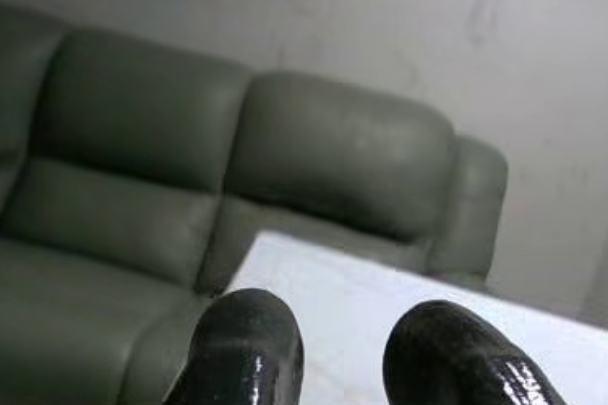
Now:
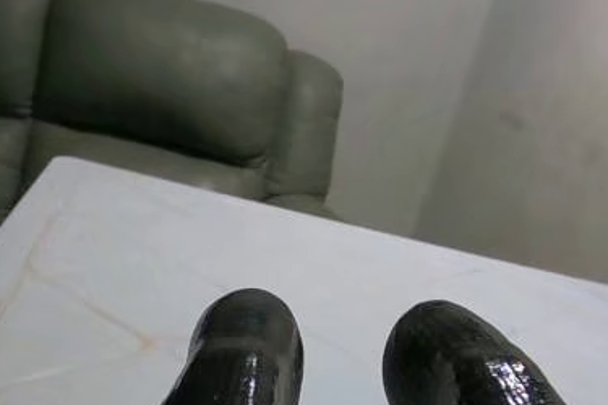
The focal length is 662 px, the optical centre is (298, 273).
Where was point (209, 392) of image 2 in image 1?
on the gripper
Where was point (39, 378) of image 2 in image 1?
out of view
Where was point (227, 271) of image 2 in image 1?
hidden
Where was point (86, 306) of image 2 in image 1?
hidden
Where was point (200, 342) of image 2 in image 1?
on the gripper
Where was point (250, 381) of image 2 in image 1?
on the gripper
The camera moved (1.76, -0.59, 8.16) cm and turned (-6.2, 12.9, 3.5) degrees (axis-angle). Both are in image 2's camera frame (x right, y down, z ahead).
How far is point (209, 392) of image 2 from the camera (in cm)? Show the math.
Match in image 1: it moves with the camera, so can't triangulate
Estimated depth ≈ 7.0 cm
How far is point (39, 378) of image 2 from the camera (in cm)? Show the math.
Match in image 1: out of view, so can't triangulate
Estimated depth ≈ 34.7 cm
